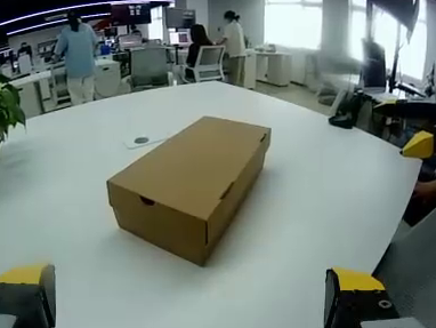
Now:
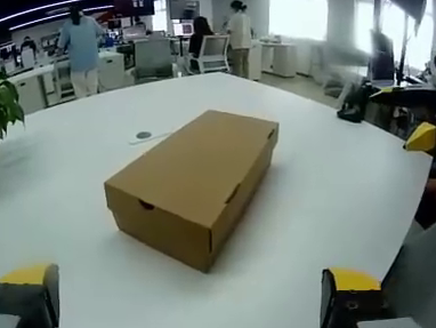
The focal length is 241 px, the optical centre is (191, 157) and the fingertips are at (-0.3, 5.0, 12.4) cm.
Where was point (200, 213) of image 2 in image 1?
[197, 208]
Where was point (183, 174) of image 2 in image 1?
[180, 173]
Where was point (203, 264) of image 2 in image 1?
[199, 257]
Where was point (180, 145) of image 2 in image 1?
[178, 148]
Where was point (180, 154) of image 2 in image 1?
[178, 156]
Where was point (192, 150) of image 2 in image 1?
[189, 152]
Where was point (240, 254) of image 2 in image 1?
[234, 251]
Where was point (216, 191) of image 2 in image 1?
[211, 189]
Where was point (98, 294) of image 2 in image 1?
[99, 288]
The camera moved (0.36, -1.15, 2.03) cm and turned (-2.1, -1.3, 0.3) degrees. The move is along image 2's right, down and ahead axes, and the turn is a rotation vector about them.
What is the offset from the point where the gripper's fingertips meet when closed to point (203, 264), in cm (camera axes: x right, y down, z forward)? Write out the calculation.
In image 1: (199, 257)
Lens distortion: too large to triangulate
Estimated depth: about 26.8 cm
Right of the camera: about 1.4 cm
Down from the camera: about 12.7 cm
From the fingertips = (right, down, depth) - fingertips = (1.4, 12.7, 26.8) - (-0.3, 5.0, 12.4) = (1.7, 7.7, 14.4) cm
Between the fingers? no
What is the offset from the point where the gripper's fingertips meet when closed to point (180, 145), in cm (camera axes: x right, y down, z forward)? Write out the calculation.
In image 1: (178, 148)
Lens distortion: small
Without the rotation = (178, 148) rotated by (2.1, 1.3, -0.3) degrees = (183, 139)
Parallax in y = 139 - 145 = -6 px, too small to triangulate
Estimated depth: about 37.3 cm
Right of the camera = (x - centre x) * depth / focal length = (180 - 191) * 37.3 / 241 = -1.7 cm
Down from the camera = (y - centre y) * depth / focal length = (145 - 157) * 37.3 / 241 = -1.9 cm
From the fingertips = (right, down, depth) - fingertips = (-1.7, -1.9, 37.3) - (-0.3, 5.0, 12.4) = (-1.4, -6.9, 24.9) cm
Between the fingers? no
